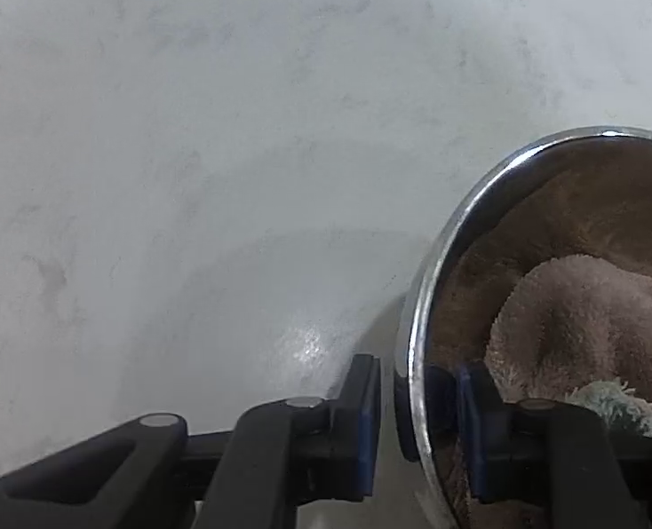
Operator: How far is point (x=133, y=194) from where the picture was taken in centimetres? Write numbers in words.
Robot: Twenty centimetres
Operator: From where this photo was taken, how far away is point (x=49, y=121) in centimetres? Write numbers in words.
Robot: Twenty centimetres
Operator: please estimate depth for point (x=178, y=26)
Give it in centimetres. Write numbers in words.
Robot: Twenty-two centimetres
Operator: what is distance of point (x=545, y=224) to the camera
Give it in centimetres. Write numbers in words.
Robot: Fifteen centimetres
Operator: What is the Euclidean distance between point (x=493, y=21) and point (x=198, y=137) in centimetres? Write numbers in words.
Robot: Thirteen centimetres
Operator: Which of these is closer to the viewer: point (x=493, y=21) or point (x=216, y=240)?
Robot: Point (x=216, y=240)
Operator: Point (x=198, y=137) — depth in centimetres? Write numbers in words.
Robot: Twenty-one centimetres
